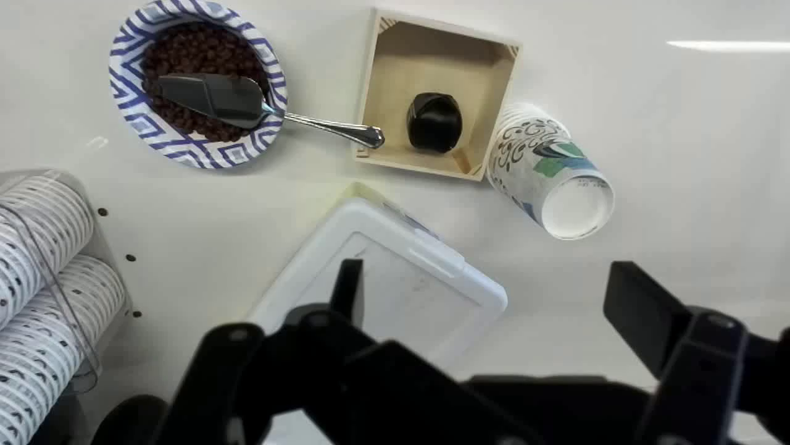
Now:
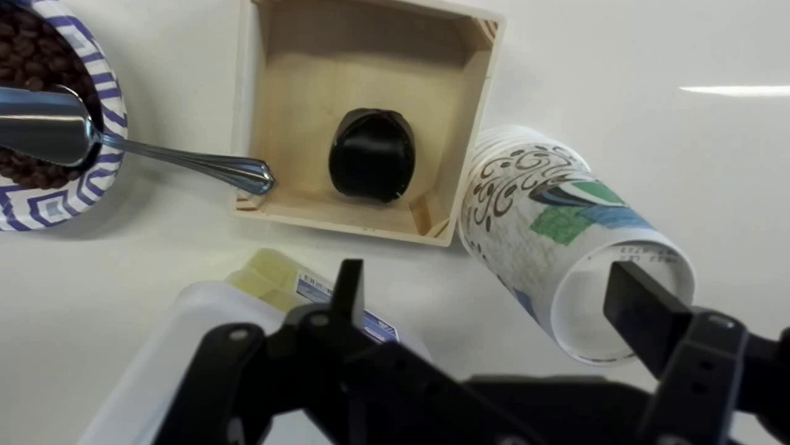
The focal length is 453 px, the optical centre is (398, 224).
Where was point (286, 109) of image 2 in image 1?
[377, 91]
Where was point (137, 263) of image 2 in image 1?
[272, 191]
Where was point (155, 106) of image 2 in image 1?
[294, 88]
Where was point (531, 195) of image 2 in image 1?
[533, 151]
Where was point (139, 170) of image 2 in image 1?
[280, 129]
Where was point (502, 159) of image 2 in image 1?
[516, 128]
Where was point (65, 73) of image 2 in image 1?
[250, 70]
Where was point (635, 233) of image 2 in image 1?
[586, 171]
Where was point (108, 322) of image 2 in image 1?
[250, 230]
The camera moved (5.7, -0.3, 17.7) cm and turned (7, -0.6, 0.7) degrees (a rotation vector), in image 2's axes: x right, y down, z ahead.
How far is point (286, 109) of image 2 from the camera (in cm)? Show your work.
In image 1: (377, 91)
Lens distortion: small
With the camera's turn undone = (377, 91) rotated by (-7, 0.6, -0.7) degrees = (381, 150)
Parallax in x = 381 − 286 = 95 px
Pixels from centre = 381 − 398 = -17 px
Depth = (focal length × move right − pixels from centre × move ahead) ÷ parallax = (453 × 5.7 − (-17) × 17.7) ÷ 95 = (2582.1 − (-300.9)) ÷ 95 = 2883 ÷ 95 = 30.3 cm
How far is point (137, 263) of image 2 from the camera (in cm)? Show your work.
In image 1: (272, 191)
Lens distortion: small
With the camera's turn undone = (272, 191) rotated by (-7, 0.6, -0.7) degrees = (277, 248)
Parallax in x = 277 − 137 = 140 px
Pixels from centre = 277 − 398 = -121 px
Depth = (focal length × move right − pixels from centre × move ahead) ÷ parallax = (453 × 5.7 − (-121) × 17.7) ÷ 140 = (2582.1 − (-2141.7)) ÷ 140 = 4723.8 ÷ 140 = 33.7 cm
